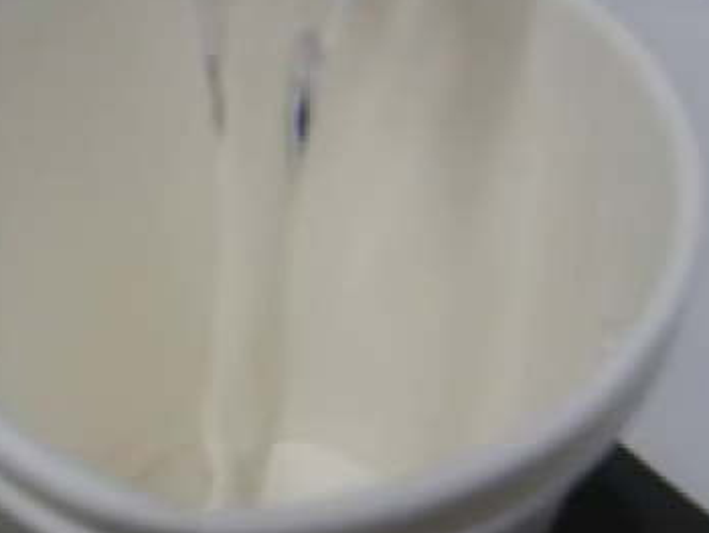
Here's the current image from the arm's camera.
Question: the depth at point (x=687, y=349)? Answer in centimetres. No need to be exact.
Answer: The depth is 26 centimetres.

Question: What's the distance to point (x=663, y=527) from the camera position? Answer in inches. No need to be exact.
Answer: Approximately 4 inches.

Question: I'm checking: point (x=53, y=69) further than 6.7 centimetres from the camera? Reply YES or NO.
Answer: YES

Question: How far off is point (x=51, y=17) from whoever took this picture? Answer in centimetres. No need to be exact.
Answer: Point (x=51, y=17) sits about 10 centimetres away.

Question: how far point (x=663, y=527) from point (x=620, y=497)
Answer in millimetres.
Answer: Around 5 millimetres, point to point.

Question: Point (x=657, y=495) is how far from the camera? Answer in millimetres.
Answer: It's about 96 millimetres away.

